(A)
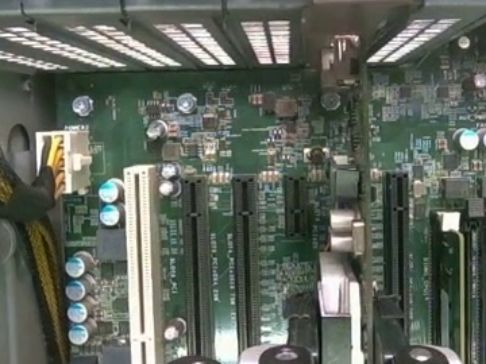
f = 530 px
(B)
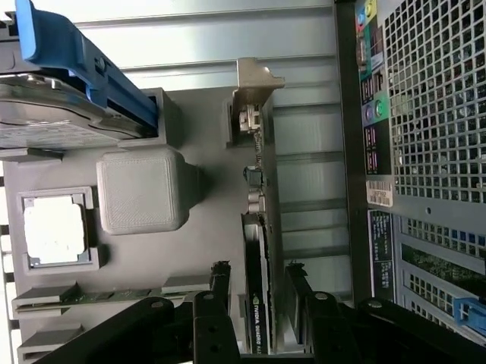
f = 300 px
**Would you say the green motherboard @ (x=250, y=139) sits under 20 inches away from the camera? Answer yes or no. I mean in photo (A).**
yes

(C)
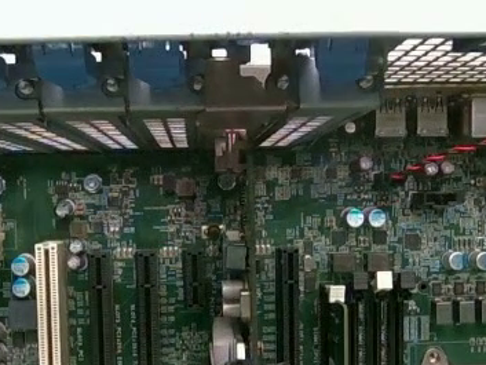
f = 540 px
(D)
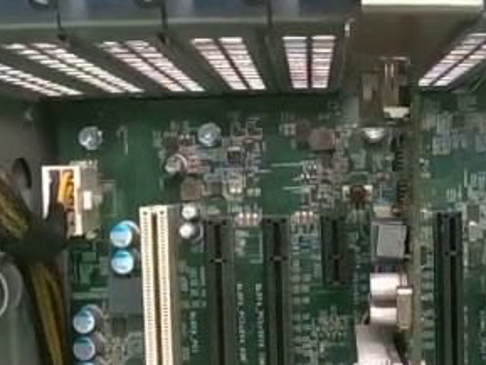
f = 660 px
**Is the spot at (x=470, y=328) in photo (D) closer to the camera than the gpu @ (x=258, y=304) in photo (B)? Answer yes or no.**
no

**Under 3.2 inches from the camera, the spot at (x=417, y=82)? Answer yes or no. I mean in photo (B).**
no

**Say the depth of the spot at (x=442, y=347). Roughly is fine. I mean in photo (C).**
10 inches

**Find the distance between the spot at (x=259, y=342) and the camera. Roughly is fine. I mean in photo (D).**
9 inches

